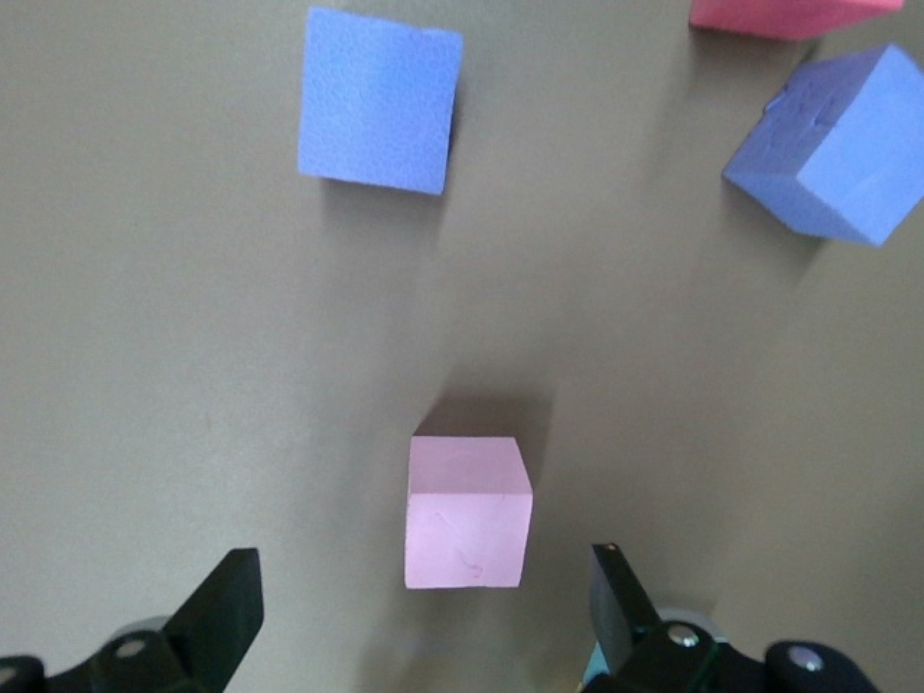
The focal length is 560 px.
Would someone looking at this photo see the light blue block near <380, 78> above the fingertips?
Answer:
yes
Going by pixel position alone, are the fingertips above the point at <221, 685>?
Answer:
yes
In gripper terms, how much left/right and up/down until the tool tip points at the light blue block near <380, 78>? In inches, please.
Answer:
left by 0.8 inches, up by 6.1 inches
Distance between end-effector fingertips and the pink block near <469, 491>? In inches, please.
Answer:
4.7 inches
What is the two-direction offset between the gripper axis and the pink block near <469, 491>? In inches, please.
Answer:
right by 0.6 inches, down by 1.0 inches
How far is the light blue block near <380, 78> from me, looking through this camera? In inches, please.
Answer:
8.3 inches
